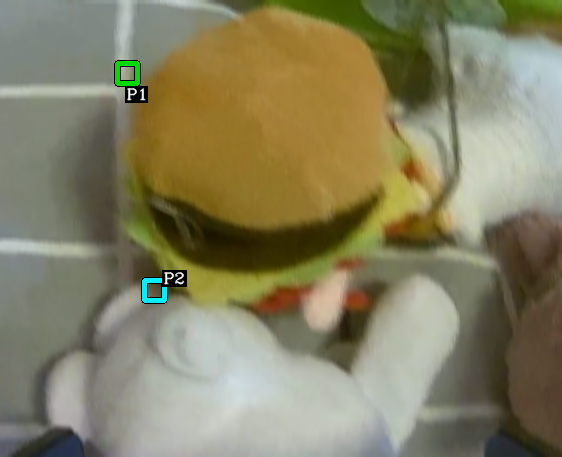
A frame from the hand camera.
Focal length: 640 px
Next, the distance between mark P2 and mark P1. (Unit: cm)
roughly 8.8 centimeters
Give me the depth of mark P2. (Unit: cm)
roughly 18.0 centimeters
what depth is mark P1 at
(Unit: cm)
roughly 22.4 centimeters
